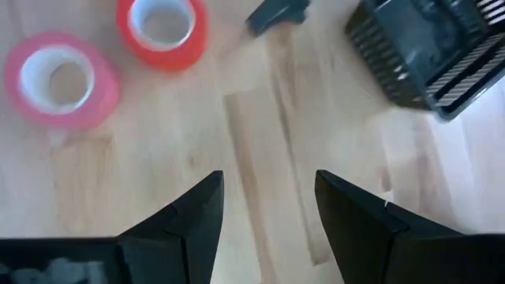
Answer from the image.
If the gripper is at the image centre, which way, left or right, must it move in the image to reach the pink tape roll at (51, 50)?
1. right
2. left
2.
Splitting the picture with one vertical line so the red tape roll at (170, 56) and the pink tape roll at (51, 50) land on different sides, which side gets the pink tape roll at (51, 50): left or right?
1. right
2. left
2.
